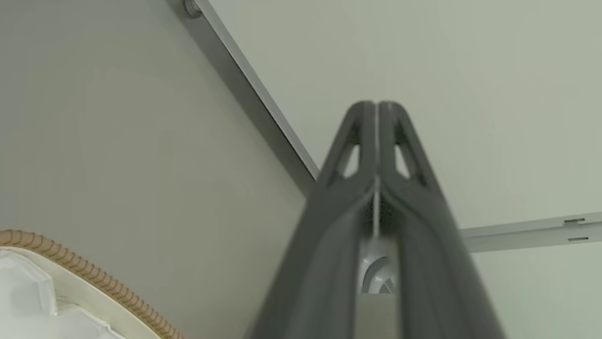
### Which of the point at (204, 248) and the point at (107, 328) is at the front, depth-wise?
The point at (107, 328) is the nearer one.

### If you measured straight from the point at (204, 248) to the point at (189, 92) with a ruler, what would you get?
Straight line: 0.231m.

### Which of the point at (581, 320) and the point at (189, 92) is the camera farther from?
Farther: the point at (581, 320)

### whats closer to the camera the point at (162, 94) or the point at (314, 152)
It's the point at (162, 94).

### Say how far the point at (162, 94) is from the point at (314, 152).
Straight line: 0.275m.

### Give me the range from the camera to the point at (538, 214).
It's roughly 0.820m from the lens.

